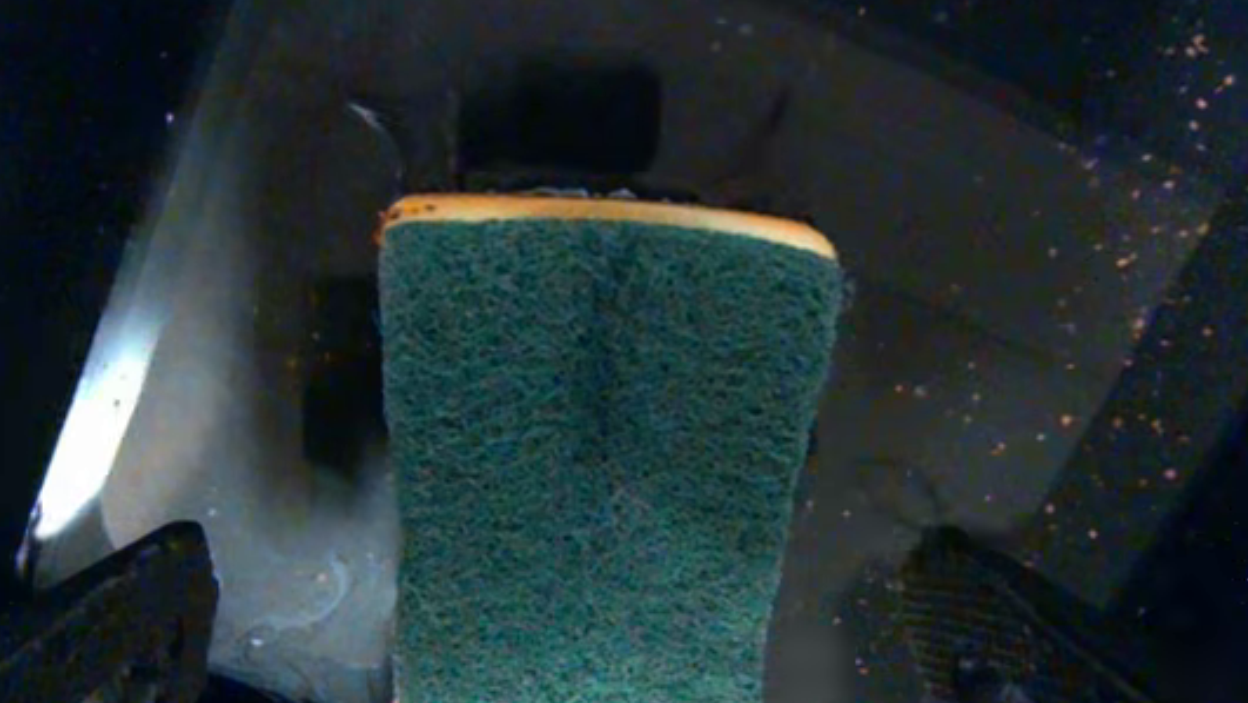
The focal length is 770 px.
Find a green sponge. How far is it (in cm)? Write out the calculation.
Location: (609, 344)
Endpoints: (394, 460), (803, 457)
Size in pixels = √((803 − 394)² + (460 − 457)²) = 409 px
Physical size ≈ 5.0 cm
Depth = focal length × physical size / size in pixels = 770 × 5.0 / 409 = 9.4 cm
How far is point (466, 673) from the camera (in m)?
0.10
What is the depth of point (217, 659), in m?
0.13
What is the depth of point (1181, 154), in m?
0.12
